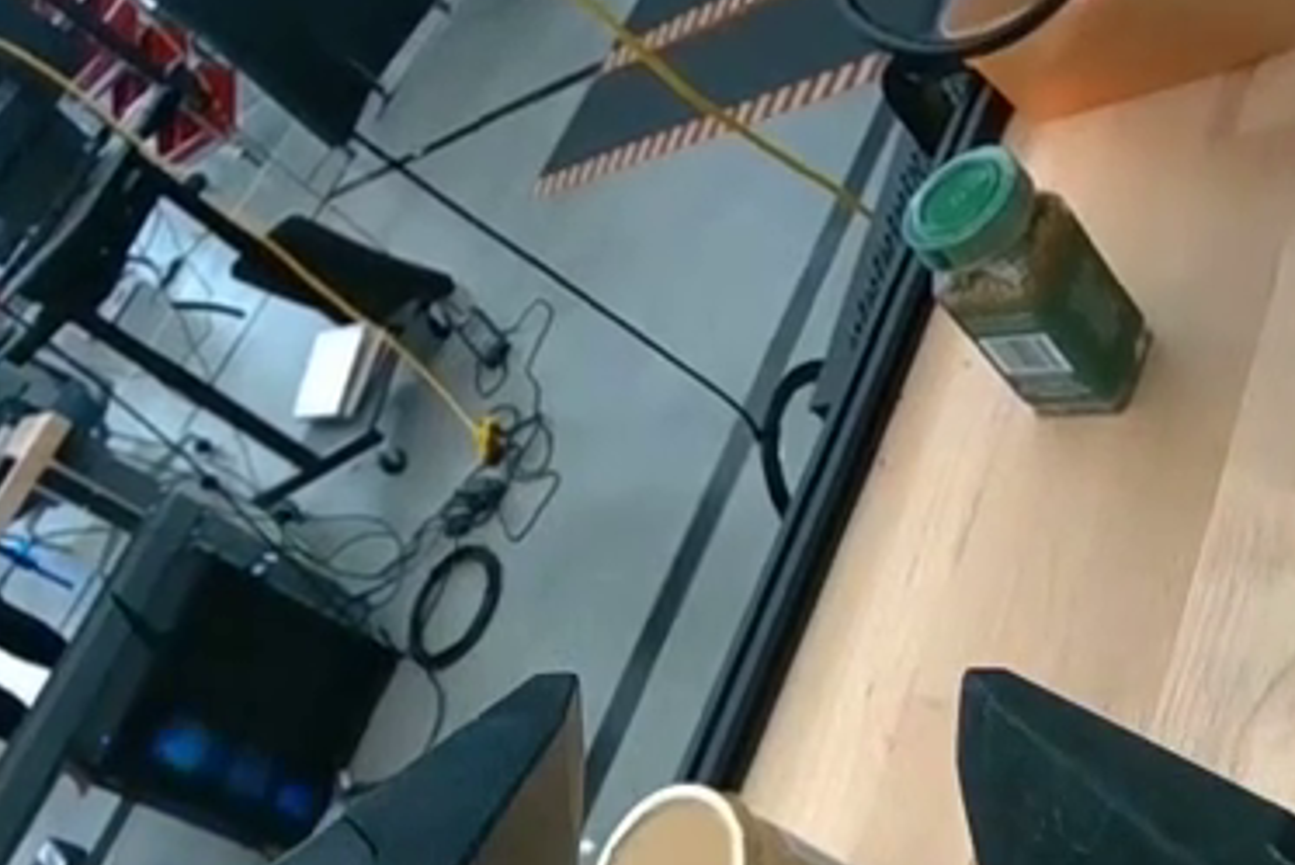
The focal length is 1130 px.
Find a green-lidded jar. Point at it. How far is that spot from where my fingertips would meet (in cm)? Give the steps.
Where the fingertips would meet: at (759, 728), depth ≈ 11.0 cm
Green-lidded jar: at (1036, 297), depth ≈ 39.4 cm
Forward = object depth - fingertip depth = 39.4 - 11.0 = 28.4 cm
Right of the fingertips ≈ 12.4 cm
Down from the fingertips ≈ -10.1 cm
Total distance = √(forward² + right² + down²) = √(28.4² + 12.4² + (-10.1)²) = 32.6 cm
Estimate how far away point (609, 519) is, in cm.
223.4
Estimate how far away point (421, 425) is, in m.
3.086
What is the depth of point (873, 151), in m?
2.249
